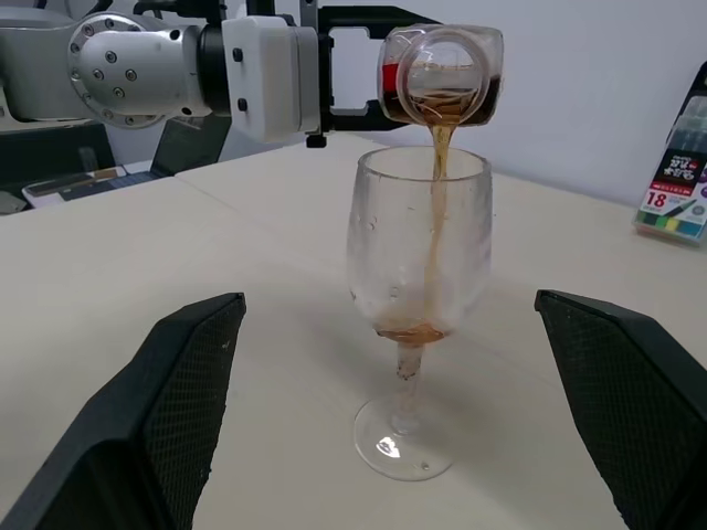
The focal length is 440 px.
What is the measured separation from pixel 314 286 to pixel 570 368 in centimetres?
36.6

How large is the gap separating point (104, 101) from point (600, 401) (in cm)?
26.2

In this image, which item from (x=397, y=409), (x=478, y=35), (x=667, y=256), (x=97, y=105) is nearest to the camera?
(x=478, y=35)

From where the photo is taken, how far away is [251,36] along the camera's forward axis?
0.631ft

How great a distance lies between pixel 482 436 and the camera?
0.938 feet

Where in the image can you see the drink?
[439, 188]

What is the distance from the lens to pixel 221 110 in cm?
24.4

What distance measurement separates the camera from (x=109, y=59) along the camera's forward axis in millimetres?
224

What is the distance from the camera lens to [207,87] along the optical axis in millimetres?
233

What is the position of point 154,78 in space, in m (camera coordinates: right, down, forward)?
(-0.103, -0.099, 0.228)

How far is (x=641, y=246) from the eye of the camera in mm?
517

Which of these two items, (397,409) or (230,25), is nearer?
(230,25)

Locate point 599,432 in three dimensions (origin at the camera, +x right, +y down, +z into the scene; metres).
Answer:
(0.045, 0.030, 0.078)

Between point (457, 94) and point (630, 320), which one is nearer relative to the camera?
point (630, 320)

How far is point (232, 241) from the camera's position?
54.3 cm

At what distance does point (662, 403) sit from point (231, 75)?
0.700 feet

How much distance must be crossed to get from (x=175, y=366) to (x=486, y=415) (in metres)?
0.28

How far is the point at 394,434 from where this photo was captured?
0.29 m
